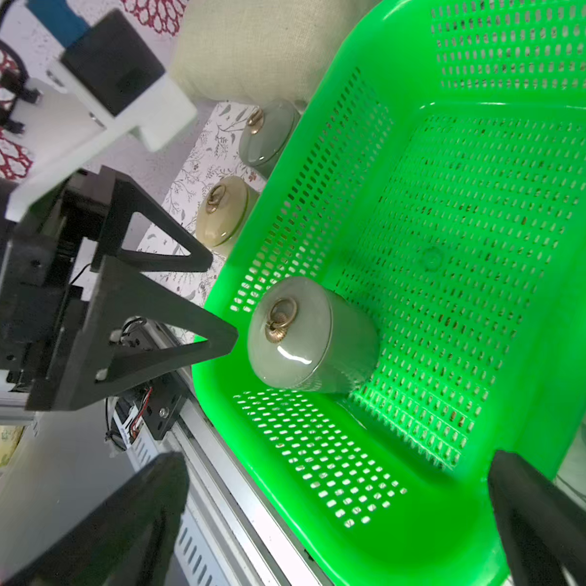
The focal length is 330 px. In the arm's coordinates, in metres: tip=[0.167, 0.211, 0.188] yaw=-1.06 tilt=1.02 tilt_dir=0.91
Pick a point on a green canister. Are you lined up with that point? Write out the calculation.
Green canister: at (313, 348)
Spot straight below the gripper: (476, 461)
Offset right in the picture ≈ -0.077 m
Offset up in the picture ≈ 0.065 m
Picture right, in the arm's axes = (cos(yaw), sin(yaw)) = (cos(-1.06), sin(-1.06)) = (0.489, -0.872)
Picture up, in the arm's axes = (-sin(yaw), cos(yaw)) = (0.872, 0.489)
Move = offset right × picture right + offset up × picture up = -0.077 × (0.489, -0.872) + 0.065 × (0.872, 0.489) = (0.019, 0.099) m
Goal = tip + move = (0.167, 0.211) + (0.019, 0.099) = (0.186, 0.310) m
Length of the move = √(0.019² + 0.099²) = 0.101 m
Lined up (within 0.02 m)? 0.101 ≥ 0.02, so no
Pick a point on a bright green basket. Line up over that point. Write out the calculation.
Bright green basket: at (486, 165)
Spot straight below the gripper: (476, 461)
Offset right in the picture ≈ 0.047 m
Offset up in the picture ≈ 0.226 m
Picture right, in the arm's axes = (cos(yaw), sin(yaw)) = (cos(-1.06), sin(-1.06)) = (0.489, -0.872)
Picture up, in the arm's axes = (-sin(yaw), cos(yaw)) = (0.872, 0.489)
Move = offset right × picture right + offset up × picture up = 0.047 × (0.489, -0.872) + 0.226 × (0.872, 0.489) = (0.220, 0.070) m
Goal = tip + move = (0.167, 0.211) + (0.220, 0.070) = (0.387, 0.281) m
Length of the move = √(0.220² + 0.070²) = 0.231 m
Lined up already (within 0.02 m)? 0.231 ≥ 0.02, so no
